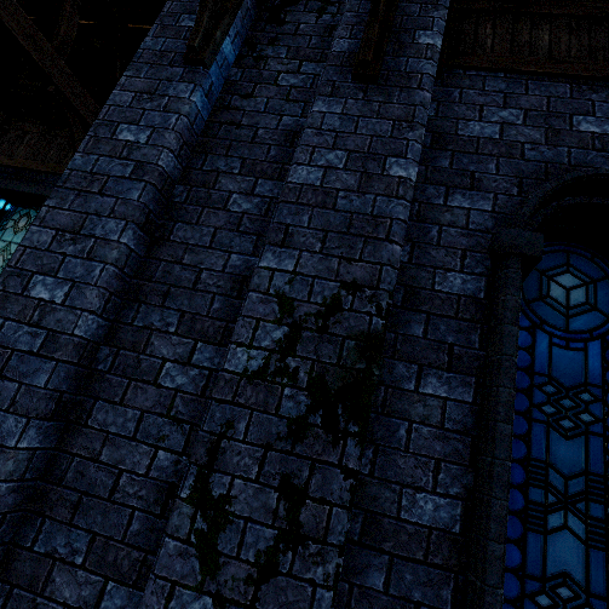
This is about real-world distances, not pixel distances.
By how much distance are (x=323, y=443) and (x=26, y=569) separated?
2.02 metres

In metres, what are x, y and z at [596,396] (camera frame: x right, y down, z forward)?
(2.18, 0.68, 2.79)

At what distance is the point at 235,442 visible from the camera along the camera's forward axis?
7.80 feet

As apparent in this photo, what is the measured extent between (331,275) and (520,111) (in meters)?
2.37

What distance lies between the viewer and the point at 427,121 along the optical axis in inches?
132

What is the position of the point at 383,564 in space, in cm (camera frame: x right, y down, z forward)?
(46, 149, 229)

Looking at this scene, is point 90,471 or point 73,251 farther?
point 73,251

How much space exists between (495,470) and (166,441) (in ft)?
6.80

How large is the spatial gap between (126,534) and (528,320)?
3241mm

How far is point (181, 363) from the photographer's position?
2.91 m

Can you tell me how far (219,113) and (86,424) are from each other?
292 centimetres

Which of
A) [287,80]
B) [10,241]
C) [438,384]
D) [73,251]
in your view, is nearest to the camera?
[438,384]

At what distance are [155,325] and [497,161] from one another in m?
3.06

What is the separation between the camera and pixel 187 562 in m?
2.21

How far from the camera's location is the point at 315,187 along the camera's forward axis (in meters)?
2.93

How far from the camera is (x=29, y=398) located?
2681 mm

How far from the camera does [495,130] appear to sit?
126 inches

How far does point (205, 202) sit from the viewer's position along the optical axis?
3.39 metres

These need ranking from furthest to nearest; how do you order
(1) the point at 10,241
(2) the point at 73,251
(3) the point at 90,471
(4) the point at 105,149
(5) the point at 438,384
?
(1) the point at 10,241
(4) the point at 105,149
(2) the point at 73,251
(3) the point at 90,471
(5) the point at 438,384

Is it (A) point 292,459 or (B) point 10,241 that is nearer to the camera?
(A) point 292,459

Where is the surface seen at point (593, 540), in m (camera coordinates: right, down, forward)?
(1.91, 1.55, 2.51)

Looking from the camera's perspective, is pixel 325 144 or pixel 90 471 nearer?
pixel 90 471

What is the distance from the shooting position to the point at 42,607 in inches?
99.1
